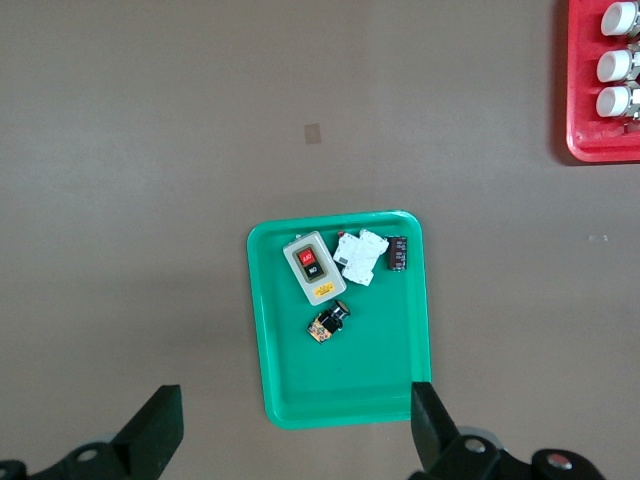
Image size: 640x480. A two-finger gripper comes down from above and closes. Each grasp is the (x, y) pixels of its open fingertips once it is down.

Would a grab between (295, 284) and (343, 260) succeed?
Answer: Yes

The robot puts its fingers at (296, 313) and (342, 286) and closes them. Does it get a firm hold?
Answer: No

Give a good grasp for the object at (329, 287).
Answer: [[292, 277], [338, 253]]

